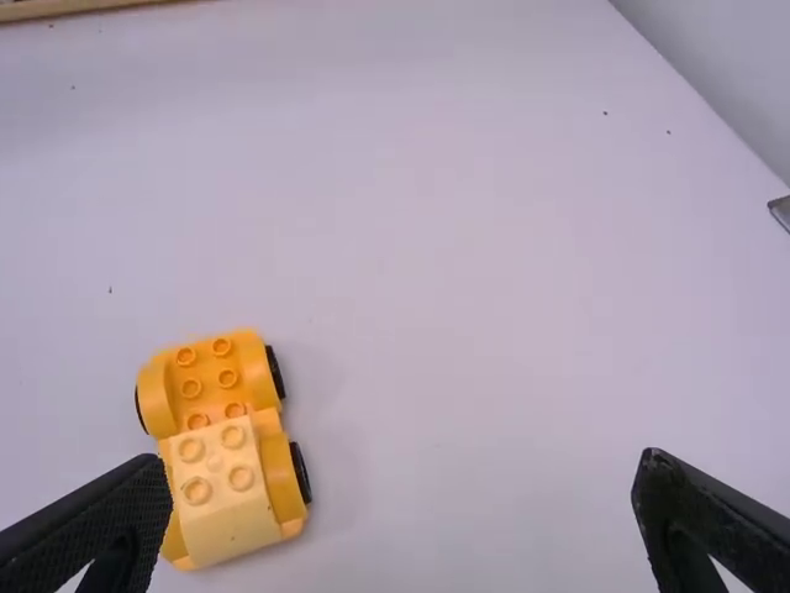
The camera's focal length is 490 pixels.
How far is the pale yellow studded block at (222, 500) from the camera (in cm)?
18.2
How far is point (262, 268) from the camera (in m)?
0.270
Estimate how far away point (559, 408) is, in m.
0.245
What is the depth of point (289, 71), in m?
0.351
